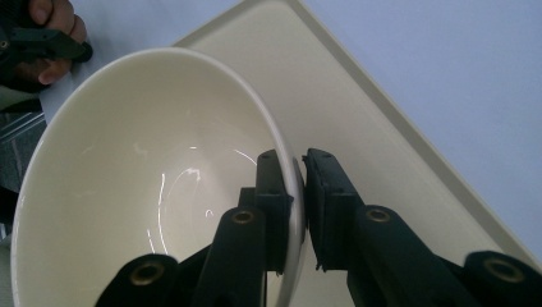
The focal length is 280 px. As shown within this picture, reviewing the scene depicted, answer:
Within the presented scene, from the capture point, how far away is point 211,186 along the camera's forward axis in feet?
0.500

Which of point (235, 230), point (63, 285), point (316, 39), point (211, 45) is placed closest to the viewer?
point (235, 230)

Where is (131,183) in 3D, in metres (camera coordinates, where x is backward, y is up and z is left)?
(-0.161, -0.018, 0.081)

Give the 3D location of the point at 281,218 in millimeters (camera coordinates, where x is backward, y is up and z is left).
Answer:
(-72, -17, -3)

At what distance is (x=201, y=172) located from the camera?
15.5 centimetres

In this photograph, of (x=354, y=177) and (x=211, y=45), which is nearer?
(x=354, y=177)

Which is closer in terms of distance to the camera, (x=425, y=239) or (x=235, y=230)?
(x=235, y=230)

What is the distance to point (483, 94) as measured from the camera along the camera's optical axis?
22.8 cm

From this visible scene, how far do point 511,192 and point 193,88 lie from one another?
23.4cm

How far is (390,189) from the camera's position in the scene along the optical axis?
215mm

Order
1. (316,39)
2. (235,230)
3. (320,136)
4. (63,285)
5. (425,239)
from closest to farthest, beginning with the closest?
1. (235,230)
2. (63,285)
3. (425,239)
4. (320,136)
5. (316,39)

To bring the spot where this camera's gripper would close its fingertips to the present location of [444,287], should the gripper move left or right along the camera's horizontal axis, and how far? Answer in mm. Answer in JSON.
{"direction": "right", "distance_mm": 21}

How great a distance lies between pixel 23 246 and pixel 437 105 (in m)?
0.284

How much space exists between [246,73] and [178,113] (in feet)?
0.470

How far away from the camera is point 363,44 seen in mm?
262

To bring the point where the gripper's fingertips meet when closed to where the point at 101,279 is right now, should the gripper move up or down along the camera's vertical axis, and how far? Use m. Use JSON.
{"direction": "down", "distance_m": 0.055}

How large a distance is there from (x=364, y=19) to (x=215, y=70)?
22.5 centimetres

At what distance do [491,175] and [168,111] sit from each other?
233 mm

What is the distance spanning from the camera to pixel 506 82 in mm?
228

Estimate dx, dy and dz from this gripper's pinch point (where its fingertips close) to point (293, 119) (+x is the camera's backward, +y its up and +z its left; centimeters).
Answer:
(-13.6, 3.7, -1.2)

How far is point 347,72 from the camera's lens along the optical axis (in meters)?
0.252

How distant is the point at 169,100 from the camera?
0.450 feet

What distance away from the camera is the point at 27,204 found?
0.128 meters

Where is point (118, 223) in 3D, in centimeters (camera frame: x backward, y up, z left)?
(-15.6, -4.0, 8.6)

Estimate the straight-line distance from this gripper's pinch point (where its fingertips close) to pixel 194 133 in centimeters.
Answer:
6.6

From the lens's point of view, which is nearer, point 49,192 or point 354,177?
point 49,192

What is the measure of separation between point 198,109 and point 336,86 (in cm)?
15.2
